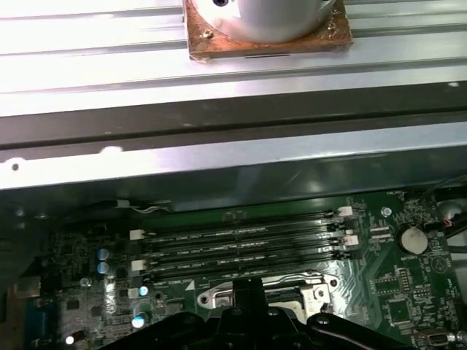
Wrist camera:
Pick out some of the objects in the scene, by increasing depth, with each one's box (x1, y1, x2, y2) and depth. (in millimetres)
- green computer motherboard: [44, 192, 463, 349], 203 mm
- silver metal cylinder: [191, 0, 336, 43], 248 mm

